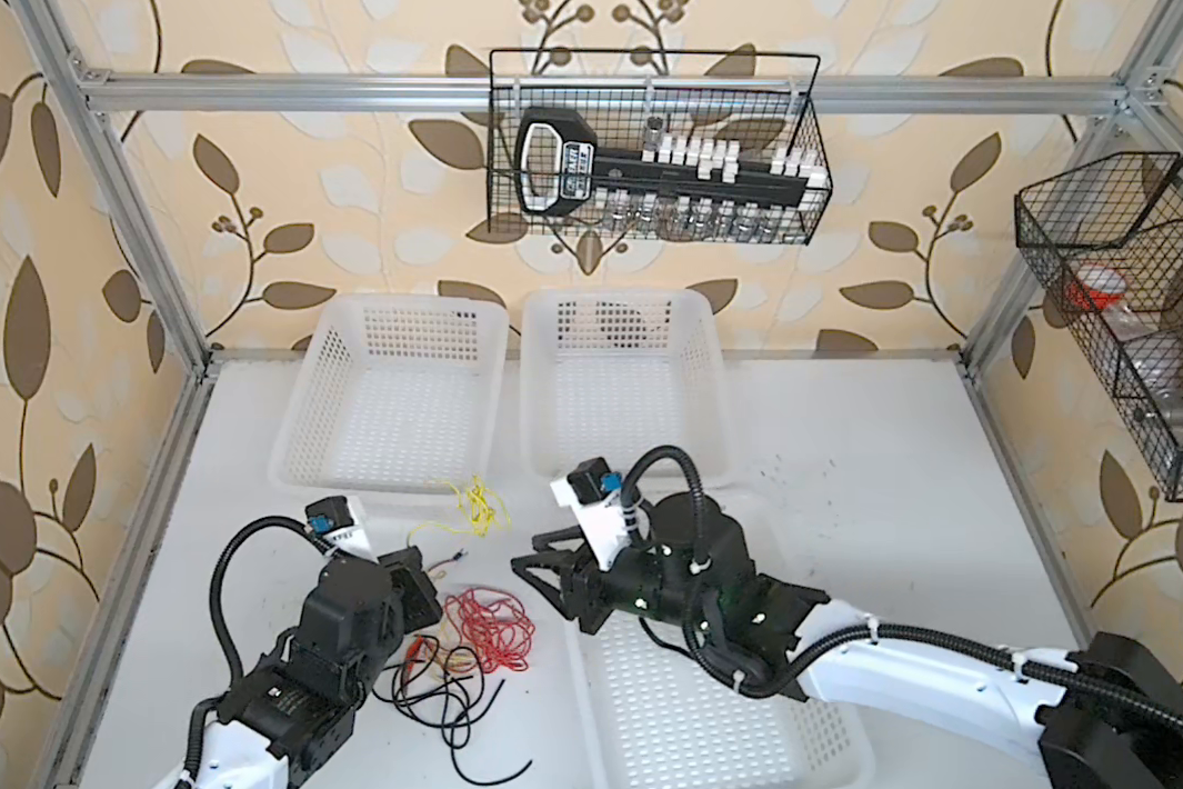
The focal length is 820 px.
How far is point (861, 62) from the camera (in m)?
0.915
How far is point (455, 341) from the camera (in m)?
1.183
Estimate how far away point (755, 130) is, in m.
0.952
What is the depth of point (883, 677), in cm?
54.5
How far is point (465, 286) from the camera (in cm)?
116.7
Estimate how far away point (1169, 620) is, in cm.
88.6
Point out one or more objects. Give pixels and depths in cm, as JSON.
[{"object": "red capped item", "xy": [1093, 288], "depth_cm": 81.7}, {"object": "black tool with handle", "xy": [561, 169], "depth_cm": 85.7}]
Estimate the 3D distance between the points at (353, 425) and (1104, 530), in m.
0.967
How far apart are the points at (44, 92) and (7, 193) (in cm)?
15.0
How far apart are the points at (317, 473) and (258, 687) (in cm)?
48.5
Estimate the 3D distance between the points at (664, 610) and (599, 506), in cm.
10.2
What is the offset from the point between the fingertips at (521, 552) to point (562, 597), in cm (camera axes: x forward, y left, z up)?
-6.8, -3.7, -3.0
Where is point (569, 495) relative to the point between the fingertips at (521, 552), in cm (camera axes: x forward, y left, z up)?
-8.8, -4.2, 6.2
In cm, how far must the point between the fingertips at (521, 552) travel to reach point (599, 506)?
12.9
